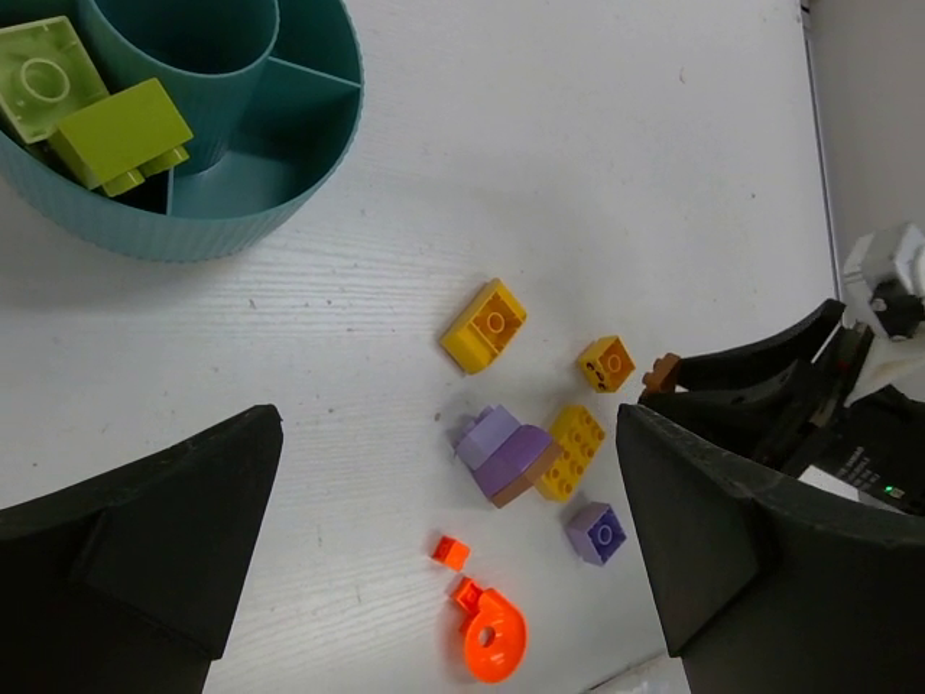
If this photo were flipped horizontally, which side would the round teal plastic dish at 291,138 be on, right or left?
=> Right
To tap the central cup on the edge nearest to the gripper, which edge should the gripper aim for, right or left as seen by the camera?
=> Right
With col = 1 - int(2 * x / width), which index would the central cup get, column 1 or column 0?
=> Column 1
Does the small lime-green plastic brick at 126,138 fall inside the left half of the frame?
=> Yes
